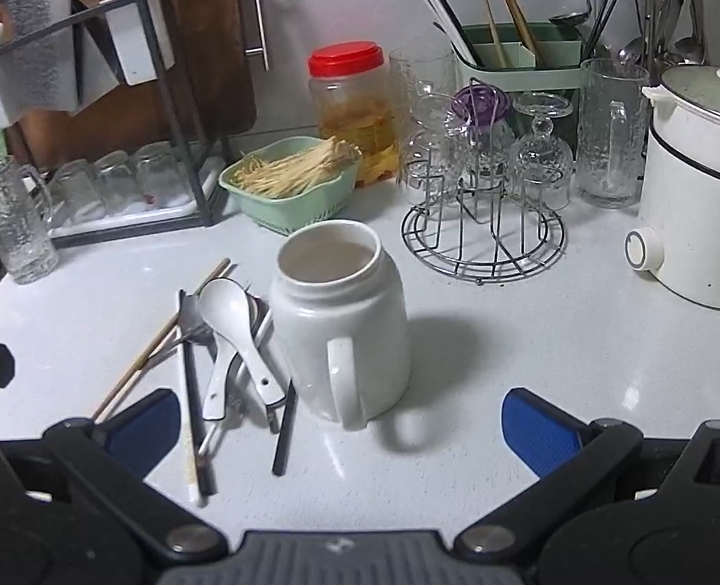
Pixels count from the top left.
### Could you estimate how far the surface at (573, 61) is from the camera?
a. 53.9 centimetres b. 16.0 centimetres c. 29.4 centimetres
a.

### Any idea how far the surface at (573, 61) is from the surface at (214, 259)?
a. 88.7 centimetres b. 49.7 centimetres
b.

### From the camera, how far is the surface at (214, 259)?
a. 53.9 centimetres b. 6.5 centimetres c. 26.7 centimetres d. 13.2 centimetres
a.

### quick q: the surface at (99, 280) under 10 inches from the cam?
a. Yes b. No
b.

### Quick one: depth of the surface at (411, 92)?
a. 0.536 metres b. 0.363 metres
a.

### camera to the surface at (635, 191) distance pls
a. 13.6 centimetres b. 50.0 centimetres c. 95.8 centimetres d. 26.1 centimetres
b.

